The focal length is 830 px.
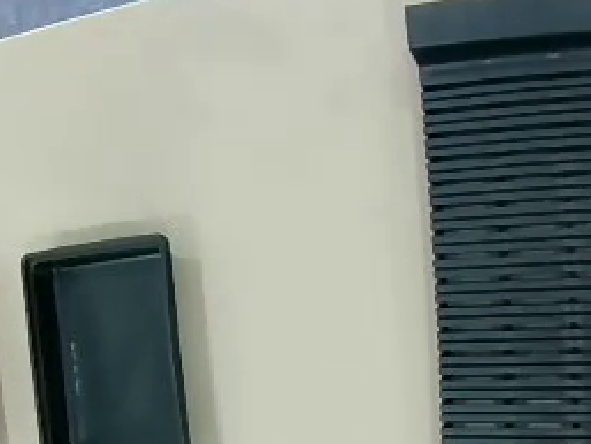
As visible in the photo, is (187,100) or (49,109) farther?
(49,109)

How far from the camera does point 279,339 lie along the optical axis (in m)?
0.595

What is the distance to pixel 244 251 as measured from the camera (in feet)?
1.991

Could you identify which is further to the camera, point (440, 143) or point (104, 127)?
point (104, 127)

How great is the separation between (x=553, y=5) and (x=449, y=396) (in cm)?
26.1

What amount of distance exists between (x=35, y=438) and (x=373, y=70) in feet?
1.373

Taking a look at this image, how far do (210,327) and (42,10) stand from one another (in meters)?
1.362

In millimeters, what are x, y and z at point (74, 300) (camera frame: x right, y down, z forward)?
(-182, 62, 660)

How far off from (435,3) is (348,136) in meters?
0.118

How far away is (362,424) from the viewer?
0.570m

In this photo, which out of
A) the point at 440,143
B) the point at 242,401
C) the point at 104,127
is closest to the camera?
the point at 440,143

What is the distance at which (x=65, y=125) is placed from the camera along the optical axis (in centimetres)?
66.8

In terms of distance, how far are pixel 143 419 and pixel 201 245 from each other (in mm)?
149

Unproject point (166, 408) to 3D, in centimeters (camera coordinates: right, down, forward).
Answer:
(-10.1, 14.5, 62.6)

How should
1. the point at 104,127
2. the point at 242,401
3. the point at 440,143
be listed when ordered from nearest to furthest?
1. the point at 440,143
2. the point at 242,401
3. the point at 104,127

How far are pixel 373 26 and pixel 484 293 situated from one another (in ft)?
0.667

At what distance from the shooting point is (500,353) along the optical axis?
0.519 metres

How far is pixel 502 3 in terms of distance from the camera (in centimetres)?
49.8

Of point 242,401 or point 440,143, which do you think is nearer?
point 440,143

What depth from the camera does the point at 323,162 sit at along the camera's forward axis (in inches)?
23.11

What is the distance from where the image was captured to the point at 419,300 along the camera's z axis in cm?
55.9

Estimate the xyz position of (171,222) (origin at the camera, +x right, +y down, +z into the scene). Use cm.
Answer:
(-9.5, -0.1, 62.9)

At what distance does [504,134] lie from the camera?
52.0cm
